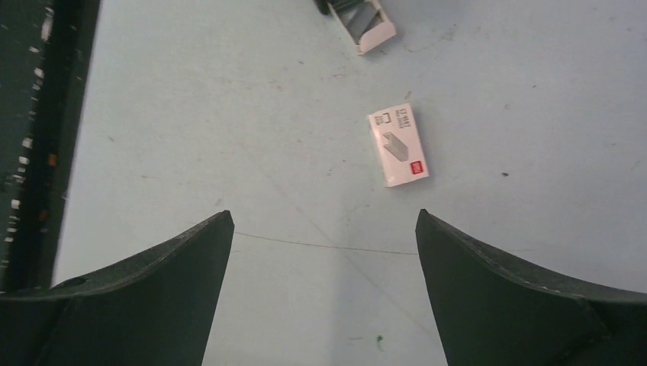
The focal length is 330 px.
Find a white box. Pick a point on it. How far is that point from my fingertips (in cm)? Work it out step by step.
Where the fingertips would meet: pixel (322, 220), depth ≈ 14.9 cm
White box: pixel (394, 129), depth ≈ 23.0 cm
Forward = object depth - fingertip depth = 23.0 - 14.9 = 8.1 cm
Right of the fingertips ≈ 4.9 cm
Down from the fingertips ≈ -5.5 cm
Distance = √(forward² + right² + down²) = √(8.1² + 4.9² + (-5.5)²) = 10.9 cm
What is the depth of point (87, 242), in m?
0.246
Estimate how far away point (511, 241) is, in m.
0.248
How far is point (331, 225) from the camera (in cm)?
24.7
